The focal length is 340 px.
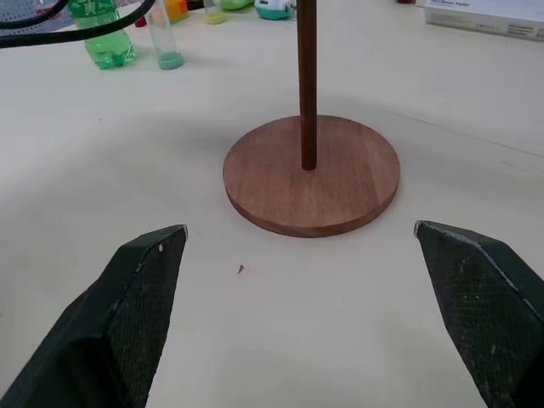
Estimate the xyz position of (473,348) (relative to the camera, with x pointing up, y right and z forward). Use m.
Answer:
(-0.032, 0.045, 0.073)

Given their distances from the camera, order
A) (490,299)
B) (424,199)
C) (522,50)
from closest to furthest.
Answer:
(490,299)
(424,199)
(522,50)

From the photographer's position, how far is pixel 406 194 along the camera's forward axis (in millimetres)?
247

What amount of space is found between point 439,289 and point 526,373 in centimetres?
2.9

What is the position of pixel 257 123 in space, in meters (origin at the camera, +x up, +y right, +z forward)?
(0.080, -0.011, 0.333)

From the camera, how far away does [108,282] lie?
6.5 centimetres

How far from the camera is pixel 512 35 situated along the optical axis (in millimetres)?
424

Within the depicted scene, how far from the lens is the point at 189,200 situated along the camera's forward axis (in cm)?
26.5

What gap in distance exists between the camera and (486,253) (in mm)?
71

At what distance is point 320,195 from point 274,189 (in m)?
0.034

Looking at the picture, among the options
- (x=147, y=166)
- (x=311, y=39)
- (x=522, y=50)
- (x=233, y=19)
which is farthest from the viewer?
(x=233, y=19)

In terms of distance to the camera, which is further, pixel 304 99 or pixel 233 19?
pixel 233 19

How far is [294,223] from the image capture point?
0.225 meters

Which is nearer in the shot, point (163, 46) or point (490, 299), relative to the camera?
point (490, 299)

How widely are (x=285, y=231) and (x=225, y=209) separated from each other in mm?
52

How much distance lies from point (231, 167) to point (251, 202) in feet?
0.144

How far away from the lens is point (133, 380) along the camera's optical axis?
6.4cm

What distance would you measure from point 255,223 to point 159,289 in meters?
0.162

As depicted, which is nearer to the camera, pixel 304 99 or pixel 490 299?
pixel 490 299

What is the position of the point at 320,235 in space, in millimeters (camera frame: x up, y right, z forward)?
(-21, 35, 227)

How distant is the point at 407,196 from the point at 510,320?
193 millimetres

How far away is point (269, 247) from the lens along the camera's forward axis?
22.6 cm

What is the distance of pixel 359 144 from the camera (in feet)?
0.916
